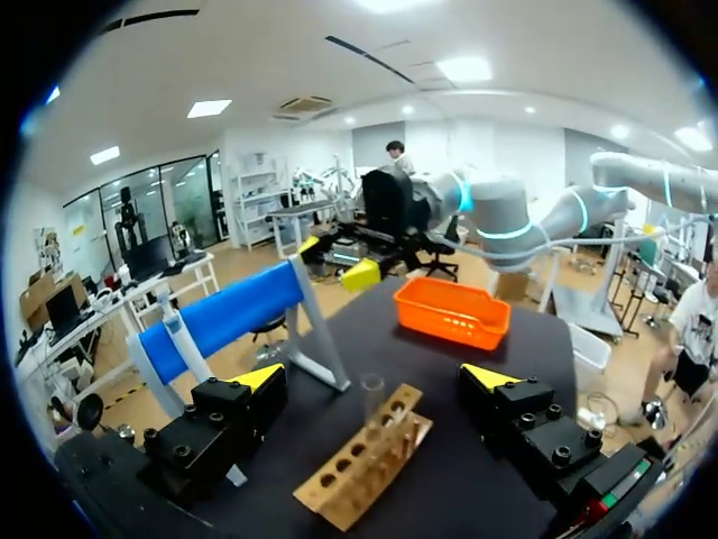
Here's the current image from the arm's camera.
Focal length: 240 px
The camera sees the surface at x=422, y=91 at a depth of 2.88m.
The tray seen at x=449, y=316 has a depth from the camera of 0.52m.
From the tray seen at x=449, y=316 to the tube seen at x=373, y=408 it is 0.35m.
